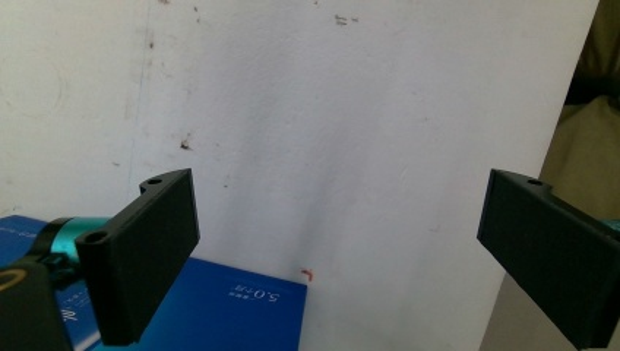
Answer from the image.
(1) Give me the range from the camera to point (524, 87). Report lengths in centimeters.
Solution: Roughly 21.7 cm
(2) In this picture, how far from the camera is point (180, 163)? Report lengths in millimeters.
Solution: Roughly 241 mm
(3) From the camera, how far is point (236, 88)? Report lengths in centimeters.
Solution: Roughly 23.0 cm
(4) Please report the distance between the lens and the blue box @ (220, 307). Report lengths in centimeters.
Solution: Roughly 20.2 cm
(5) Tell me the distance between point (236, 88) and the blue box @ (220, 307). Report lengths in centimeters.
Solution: Roughly 15.0 cm
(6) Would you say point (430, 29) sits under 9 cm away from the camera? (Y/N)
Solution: N
